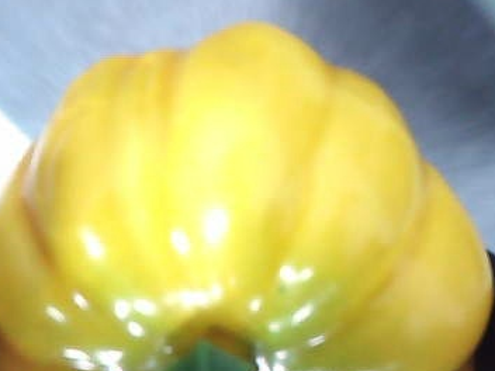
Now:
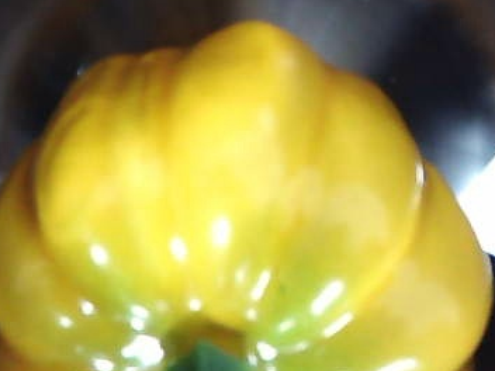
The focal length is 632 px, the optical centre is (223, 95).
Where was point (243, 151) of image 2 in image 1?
moved
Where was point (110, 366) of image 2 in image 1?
moved
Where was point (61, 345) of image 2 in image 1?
moved
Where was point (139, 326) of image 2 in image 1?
moved
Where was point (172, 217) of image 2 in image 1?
moved
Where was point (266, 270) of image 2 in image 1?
moved
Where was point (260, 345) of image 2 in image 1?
moved
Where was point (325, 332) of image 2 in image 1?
moved
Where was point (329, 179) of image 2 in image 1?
moved
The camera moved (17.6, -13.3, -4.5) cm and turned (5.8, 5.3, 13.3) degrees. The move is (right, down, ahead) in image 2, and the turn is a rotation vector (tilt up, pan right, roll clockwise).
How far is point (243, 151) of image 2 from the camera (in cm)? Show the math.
Match in image 1: it moved, so can't triangulate
Estimated depth ≈ 7.7 cm
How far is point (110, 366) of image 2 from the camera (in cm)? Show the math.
Match in image 1: it moved, so can't triangulate
Estimated depth ≈ 7.6 cm
